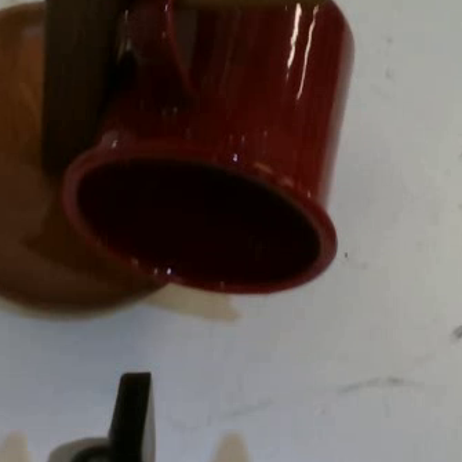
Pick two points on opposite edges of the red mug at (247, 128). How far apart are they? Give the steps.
Real size: about 7.6 cm
Edges: (120, 85), (334, 159)
Apparent size = sqrt((334 - 120)^2 + (159 - 85)^2) = 226 px
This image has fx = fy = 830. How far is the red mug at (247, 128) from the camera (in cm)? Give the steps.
Depth = focal length * real size / apparent size = 830 * 7.6 / 226 = 27.9 cm
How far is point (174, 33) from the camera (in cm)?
24.8
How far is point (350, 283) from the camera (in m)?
0.393
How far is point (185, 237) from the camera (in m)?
0.333
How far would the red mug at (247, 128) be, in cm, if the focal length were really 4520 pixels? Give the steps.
Depth = focal length * real size / apparent size = 4520 * 7.6 / 226 = 152.0 cm
